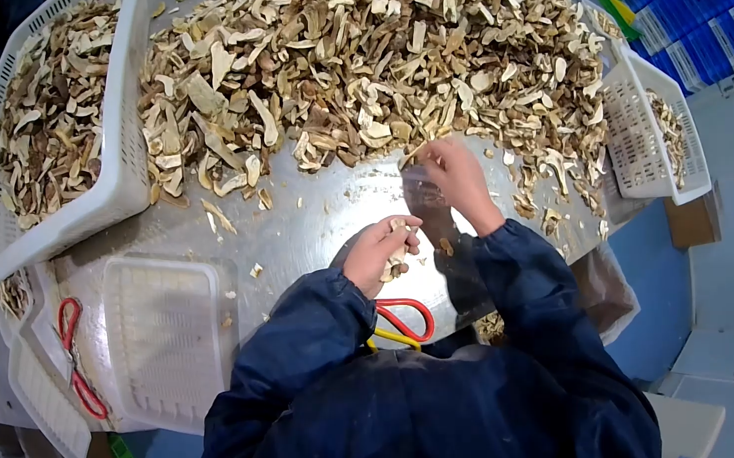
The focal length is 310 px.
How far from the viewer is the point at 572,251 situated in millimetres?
530

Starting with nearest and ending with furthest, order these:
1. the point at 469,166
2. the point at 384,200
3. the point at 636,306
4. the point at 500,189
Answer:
1. the point at 469,166
2. the point at 384,200
3. the point at 500,189
4. the point at 636,306

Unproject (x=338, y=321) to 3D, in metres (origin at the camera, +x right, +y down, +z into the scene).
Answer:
(-0.035, 0.111, 0.359)

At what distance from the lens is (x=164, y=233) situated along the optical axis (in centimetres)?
39.2

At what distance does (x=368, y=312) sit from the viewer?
1.201ft

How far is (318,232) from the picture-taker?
0.434 meters

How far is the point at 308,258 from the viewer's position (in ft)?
1.401

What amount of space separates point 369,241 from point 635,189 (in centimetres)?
72.0

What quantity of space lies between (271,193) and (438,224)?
0.258 metres

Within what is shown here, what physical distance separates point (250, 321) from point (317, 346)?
12.4 cm

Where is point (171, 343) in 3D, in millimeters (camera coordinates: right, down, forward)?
(-299, 171, 370)

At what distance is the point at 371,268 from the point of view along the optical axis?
1.227 feet

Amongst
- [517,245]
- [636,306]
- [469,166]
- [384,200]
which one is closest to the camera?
[517,245]

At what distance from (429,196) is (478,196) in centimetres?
11.1

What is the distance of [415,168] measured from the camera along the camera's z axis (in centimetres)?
47.8

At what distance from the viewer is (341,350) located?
36.1 cm

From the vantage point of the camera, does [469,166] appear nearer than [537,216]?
Yes

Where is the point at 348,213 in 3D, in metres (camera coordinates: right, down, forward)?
(-0.027, -0.023, 0.447)

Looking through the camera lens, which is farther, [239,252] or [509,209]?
[509,209]

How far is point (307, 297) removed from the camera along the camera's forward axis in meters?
0.369

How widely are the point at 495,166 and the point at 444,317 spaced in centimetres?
28.3

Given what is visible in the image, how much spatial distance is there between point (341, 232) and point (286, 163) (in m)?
0.134

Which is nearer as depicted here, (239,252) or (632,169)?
(239,252)
